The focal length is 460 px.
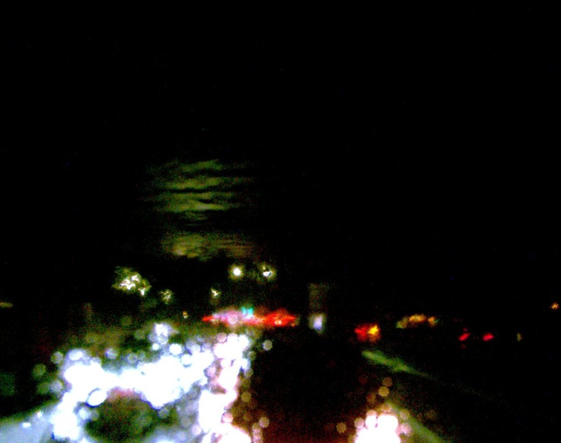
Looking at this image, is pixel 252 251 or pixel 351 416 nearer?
pixel 351 416

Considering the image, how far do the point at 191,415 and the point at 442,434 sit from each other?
504 centimetres

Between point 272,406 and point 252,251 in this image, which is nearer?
point 272,406

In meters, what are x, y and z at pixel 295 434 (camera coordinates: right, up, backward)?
(0.12, -1.69, -3.48)

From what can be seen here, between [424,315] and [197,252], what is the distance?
179 ft

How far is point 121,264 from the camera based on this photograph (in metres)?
24.4

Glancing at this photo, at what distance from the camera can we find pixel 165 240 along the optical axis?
18.3 m

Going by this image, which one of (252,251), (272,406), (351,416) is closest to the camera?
(351,416)

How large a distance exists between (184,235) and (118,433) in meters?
10.3

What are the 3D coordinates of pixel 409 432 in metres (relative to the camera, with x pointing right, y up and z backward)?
(1.90, -3.02, -6.22)

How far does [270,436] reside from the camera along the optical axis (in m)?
3.47

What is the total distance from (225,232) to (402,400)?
9855 millimetres

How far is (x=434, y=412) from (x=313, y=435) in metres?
4.80

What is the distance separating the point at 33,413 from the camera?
4.14 meters

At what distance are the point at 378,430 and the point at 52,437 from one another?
3064 millimetres

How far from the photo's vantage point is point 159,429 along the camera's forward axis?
7.63m

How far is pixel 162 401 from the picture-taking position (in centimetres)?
806

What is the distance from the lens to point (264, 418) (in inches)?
147

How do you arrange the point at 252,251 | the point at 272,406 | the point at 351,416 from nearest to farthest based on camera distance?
the point at 351,416 < the point at 272,406 < the point at 252,251

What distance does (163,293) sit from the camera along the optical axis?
74.8 meters

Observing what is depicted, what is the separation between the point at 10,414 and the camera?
3.87m

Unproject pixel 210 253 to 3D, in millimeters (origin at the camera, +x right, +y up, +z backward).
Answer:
(-3124, -1419, -21240)
